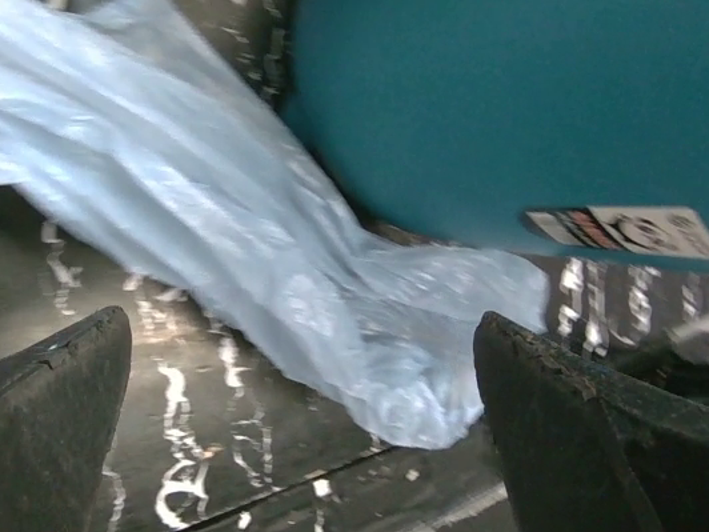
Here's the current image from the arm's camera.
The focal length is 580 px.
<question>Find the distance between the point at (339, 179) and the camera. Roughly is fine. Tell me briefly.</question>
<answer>Looks like 0.31 m.</answer>
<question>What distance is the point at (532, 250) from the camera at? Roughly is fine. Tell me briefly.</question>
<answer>Around 0.26 m.</answer>
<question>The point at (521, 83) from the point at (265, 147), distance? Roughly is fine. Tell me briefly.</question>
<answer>Just about 0.12 m.</answer>
